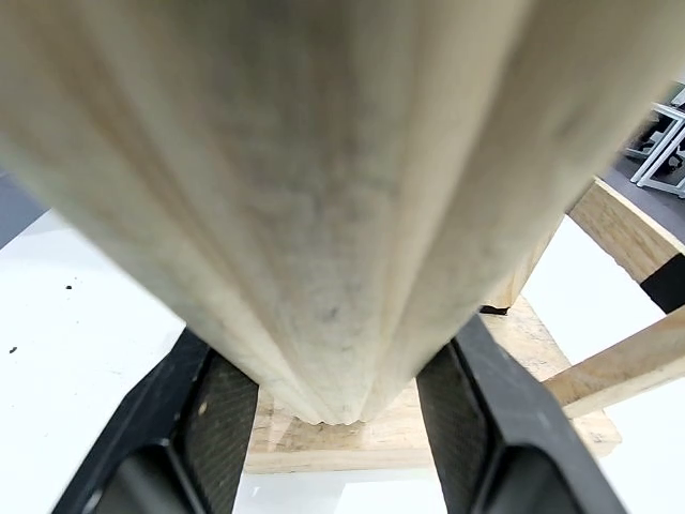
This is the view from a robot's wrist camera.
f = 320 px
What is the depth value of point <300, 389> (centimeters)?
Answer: That's 7.7 centimeters.
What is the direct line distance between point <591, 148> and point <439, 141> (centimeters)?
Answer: I get 1.8 centimeters.
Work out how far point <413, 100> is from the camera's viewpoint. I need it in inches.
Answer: I'd estimate 1.3 inches.
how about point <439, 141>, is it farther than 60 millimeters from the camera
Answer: nope
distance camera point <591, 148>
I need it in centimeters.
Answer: It's 3.8 centimeters away.
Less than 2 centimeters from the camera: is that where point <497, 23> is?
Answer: nope
